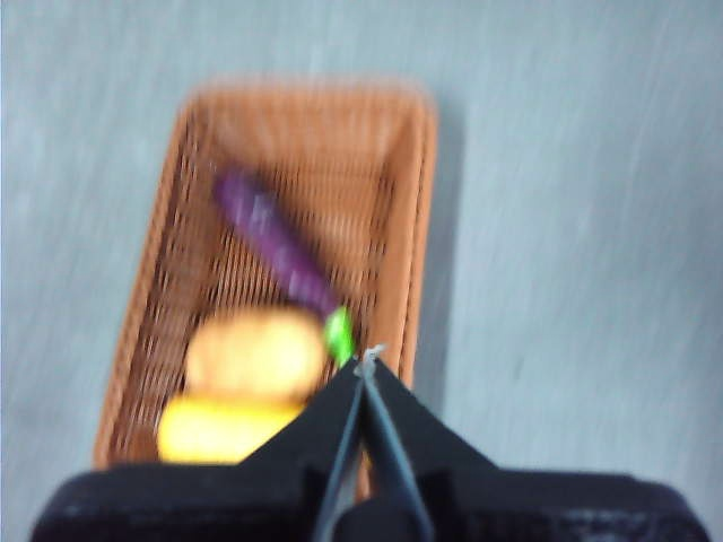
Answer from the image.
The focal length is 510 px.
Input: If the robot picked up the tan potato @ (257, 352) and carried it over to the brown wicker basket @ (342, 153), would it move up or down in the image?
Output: Up
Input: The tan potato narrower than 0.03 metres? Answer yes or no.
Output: No
